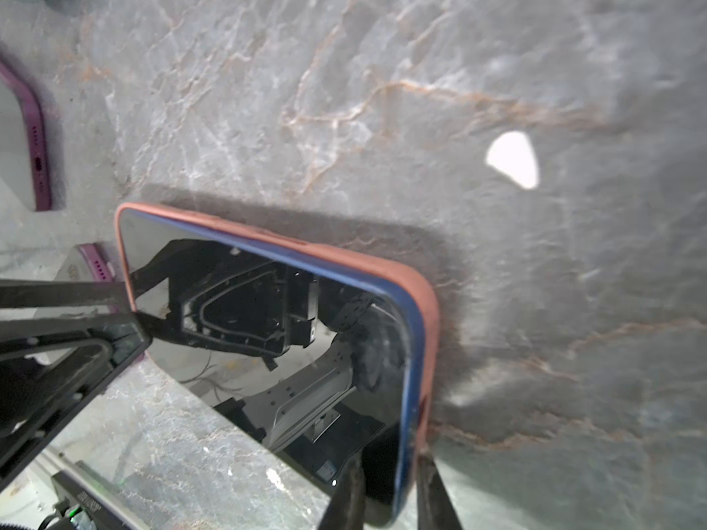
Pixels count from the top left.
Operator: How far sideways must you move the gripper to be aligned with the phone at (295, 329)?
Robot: It's 1.0 inches left.
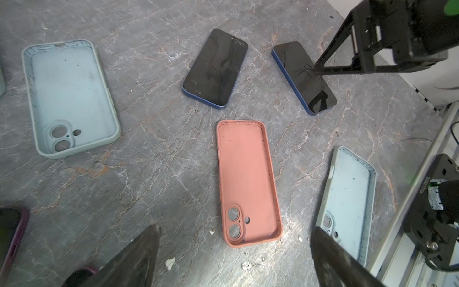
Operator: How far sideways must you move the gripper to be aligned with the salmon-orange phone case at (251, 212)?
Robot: It's 0.9 inches right.
